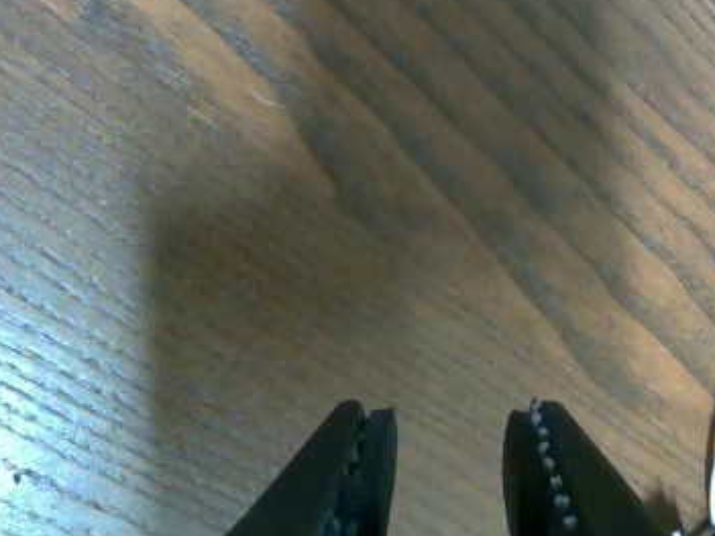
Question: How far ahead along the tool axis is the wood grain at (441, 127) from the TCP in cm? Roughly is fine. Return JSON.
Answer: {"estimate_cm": 8}

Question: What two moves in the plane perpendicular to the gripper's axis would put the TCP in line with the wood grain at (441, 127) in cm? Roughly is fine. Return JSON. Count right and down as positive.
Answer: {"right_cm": 0, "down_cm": -2}

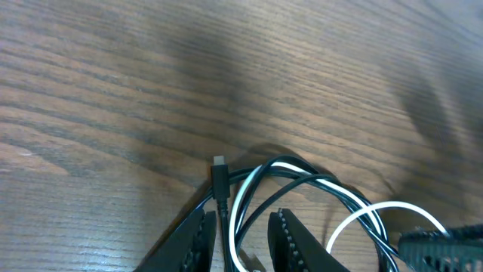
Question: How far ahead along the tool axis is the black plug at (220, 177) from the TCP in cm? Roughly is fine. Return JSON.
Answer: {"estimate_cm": 7}

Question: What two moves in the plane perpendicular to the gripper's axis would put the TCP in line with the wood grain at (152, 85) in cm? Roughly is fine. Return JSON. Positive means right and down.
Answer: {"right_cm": -6, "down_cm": -3}

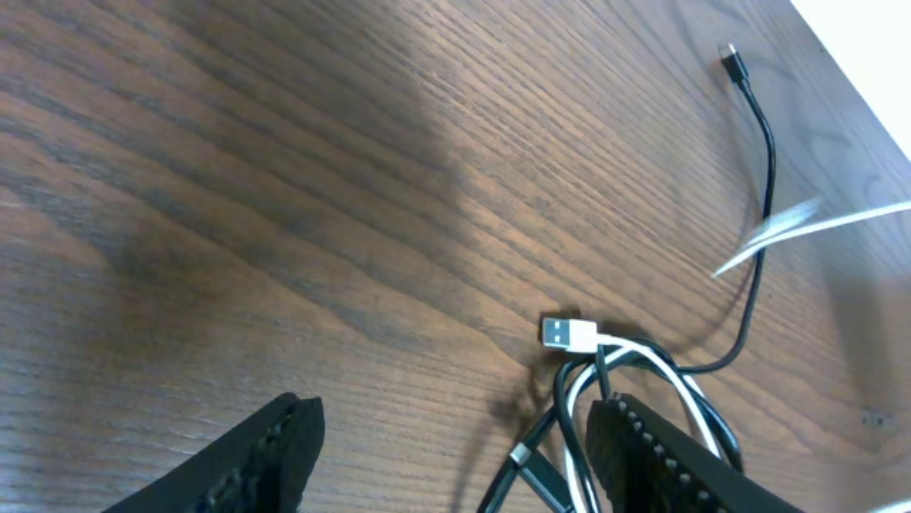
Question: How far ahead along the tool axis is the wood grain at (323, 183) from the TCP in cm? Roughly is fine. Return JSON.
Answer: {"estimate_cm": 8}

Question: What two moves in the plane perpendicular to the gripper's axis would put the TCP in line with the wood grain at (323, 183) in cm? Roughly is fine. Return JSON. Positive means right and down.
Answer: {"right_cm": -5, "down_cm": -2}

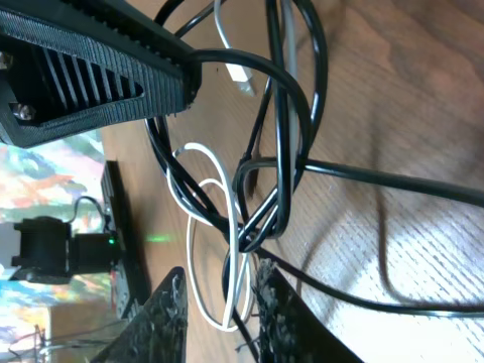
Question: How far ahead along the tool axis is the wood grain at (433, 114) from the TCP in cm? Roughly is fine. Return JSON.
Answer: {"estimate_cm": 8}

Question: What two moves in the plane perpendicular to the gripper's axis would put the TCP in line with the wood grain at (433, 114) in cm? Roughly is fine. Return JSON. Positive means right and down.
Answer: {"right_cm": 10, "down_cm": -4}

